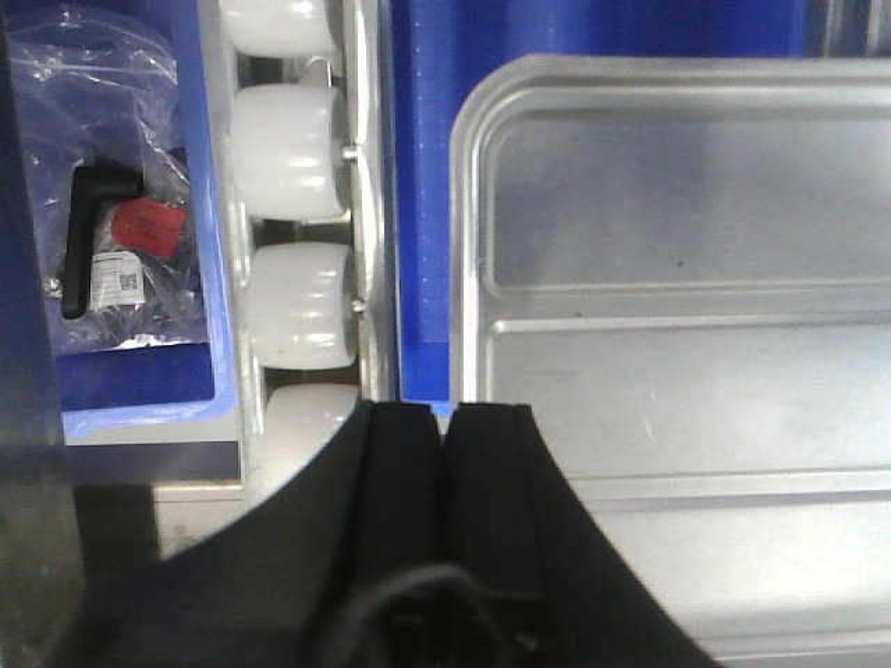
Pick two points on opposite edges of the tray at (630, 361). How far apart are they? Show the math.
Real size ≈ 11.1 cm
Edge pixels: (453, 361), (881, 361)
Size in the image = 881 - 453 = 428 px
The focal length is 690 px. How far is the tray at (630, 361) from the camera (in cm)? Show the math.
Distance from the camera = focal length · real size / size in the image = 690 · 11.1 / 428 = 17.9 cm
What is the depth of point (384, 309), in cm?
18.4
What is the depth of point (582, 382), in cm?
17.6
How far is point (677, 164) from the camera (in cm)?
16.3
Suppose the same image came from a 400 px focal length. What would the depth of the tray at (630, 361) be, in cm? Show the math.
Distance from the camera = focal length · real size / size in the image = 400 · 11.1 / 428 = 10.4 cm
